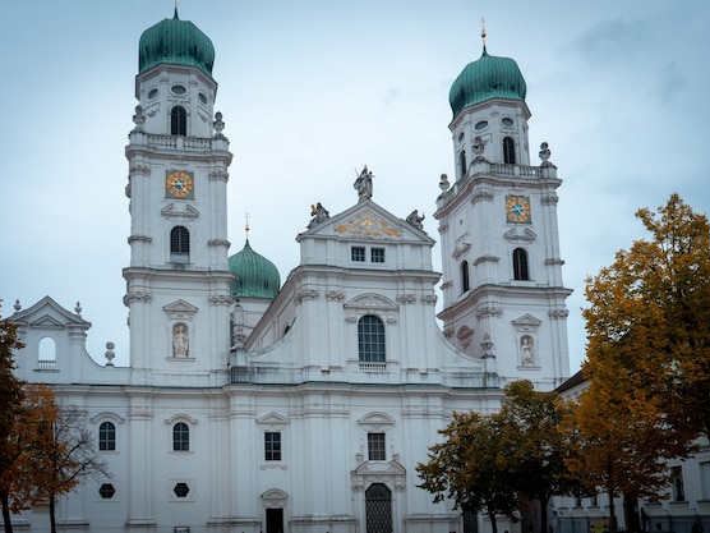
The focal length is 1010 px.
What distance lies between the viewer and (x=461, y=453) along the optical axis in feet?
149

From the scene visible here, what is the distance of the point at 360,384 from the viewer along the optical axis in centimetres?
5684

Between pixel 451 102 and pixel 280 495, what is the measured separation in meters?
29.5

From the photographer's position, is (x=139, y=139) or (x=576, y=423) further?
(x=139, y=139)

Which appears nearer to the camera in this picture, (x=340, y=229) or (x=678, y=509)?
(x=678, y=509)

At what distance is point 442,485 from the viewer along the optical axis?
4609 centimetres

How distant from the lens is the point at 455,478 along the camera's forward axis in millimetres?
44713

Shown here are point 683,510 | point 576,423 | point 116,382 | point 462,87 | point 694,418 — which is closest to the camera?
point 694,418

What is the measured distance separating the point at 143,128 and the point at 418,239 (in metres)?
17.5

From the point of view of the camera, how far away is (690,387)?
2897cm

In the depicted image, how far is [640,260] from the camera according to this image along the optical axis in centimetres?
3130

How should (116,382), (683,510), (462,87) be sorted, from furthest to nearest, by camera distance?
(462,87) > (116,382) > (683,510)

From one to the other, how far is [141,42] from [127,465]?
85.3ft

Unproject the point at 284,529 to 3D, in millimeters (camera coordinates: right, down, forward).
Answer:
(-3801, 14108, 54036)

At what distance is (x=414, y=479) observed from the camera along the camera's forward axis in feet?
183

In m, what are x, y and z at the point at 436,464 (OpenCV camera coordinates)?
(3.64, 8.89, 45.25)

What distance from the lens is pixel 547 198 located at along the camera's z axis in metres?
63.9

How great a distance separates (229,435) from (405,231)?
15.7m

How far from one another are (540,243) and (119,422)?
2781cm

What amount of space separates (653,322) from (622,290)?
173cm

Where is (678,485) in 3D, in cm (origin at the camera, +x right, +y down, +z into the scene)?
(1391, 938, 4326)

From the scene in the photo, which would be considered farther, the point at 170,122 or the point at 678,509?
the point at 170,122

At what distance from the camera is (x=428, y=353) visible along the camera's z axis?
58307mm
